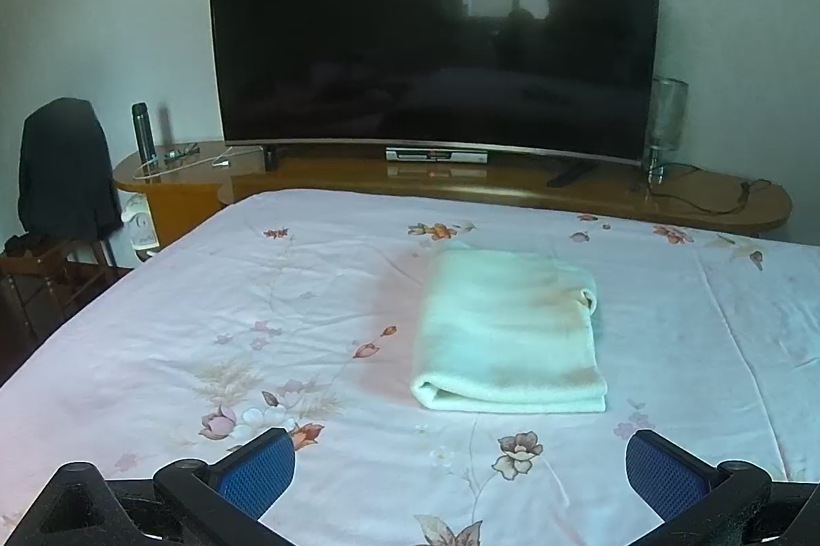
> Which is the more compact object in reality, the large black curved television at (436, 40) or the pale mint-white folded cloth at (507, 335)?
The pale mint-white folded cloth.
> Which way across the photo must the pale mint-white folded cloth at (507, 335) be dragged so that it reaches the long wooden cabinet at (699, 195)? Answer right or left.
Right.
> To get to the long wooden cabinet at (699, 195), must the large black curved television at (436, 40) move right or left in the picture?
Right.
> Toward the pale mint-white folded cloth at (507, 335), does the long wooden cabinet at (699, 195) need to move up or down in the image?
Down.
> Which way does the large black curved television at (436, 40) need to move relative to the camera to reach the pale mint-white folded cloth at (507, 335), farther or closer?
Closer.
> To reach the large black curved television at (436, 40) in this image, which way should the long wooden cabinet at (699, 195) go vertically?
Up.
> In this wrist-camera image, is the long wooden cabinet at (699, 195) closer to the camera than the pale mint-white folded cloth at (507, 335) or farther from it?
Farther.
